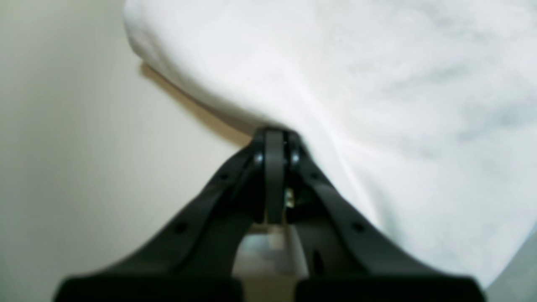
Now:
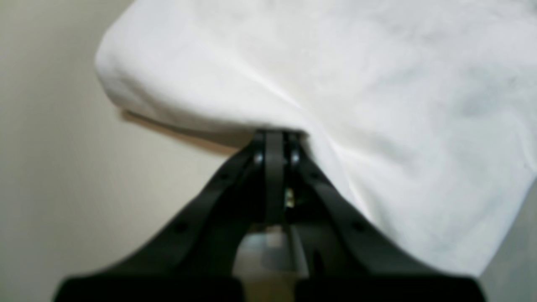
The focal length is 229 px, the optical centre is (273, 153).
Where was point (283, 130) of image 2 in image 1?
moved
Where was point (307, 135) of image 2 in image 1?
moved
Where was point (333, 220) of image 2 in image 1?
on the gripper
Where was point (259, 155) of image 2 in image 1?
on the gripper
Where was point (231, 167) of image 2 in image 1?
on the gripper
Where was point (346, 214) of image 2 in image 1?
on the gripper
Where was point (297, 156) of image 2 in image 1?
on the gripper
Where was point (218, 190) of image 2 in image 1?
on the gripper
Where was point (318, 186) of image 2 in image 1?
on the gripper
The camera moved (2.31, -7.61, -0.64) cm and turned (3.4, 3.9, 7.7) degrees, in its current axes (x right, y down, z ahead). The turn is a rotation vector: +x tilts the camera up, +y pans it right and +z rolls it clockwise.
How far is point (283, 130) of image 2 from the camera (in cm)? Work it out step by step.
Match in image 1: it moved, so can't triangulate
Estimated depth ≈ 11.1 cm
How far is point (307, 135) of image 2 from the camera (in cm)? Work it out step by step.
Match in image 1: it moved, so can't triangulate
Estimated depth ≈ 11.2 cm
